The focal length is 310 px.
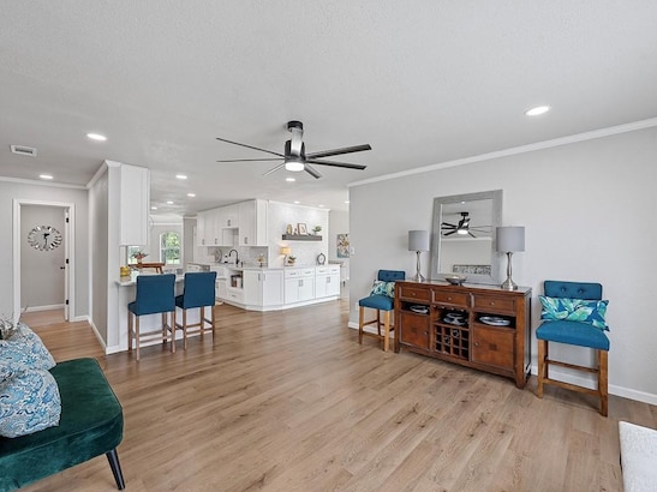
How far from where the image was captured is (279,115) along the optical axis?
2.51 meters

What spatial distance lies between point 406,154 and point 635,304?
2556 millimetres

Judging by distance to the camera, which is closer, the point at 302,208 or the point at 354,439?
the point at 354,439

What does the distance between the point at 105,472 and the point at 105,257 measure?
299 centimetres

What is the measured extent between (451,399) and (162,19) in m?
3.37

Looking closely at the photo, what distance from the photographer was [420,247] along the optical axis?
12.8 feet

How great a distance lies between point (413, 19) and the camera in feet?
4.86

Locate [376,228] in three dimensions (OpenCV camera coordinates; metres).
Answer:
(0.74, -0.27, 4.80)

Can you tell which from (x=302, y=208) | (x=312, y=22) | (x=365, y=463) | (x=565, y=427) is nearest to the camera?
(x=312, y=22)

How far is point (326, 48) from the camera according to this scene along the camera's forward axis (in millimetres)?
1676

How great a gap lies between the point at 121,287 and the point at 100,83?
2.85 m

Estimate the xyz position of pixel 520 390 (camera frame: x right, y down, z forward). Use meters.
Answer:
(1.81, 1.37, 2.94)

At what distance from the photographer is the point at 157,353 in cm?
385

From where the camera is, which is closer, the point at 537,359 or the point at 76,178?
the point at 537,359

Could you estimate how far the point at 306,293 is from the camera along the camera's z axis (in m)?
7.00

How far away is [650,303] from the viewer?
2724 mm

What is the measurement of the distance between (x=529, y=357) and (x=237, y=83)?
3732 mm

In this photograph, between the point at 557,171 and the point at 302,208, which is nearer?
the point at 557,171

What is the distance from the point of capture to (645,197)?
274 centimetres

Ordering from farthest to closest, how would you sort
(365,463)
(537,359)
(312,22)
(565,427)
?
(537,359) → (565,427) → (365,463) → (312,22)

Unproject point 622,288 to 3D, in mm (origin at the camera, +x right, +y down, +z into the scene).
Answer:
(2662, 387, 2845)

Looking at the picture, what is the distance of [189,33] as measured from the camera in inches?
60.4

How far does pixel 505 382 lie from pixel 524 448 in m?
1.10
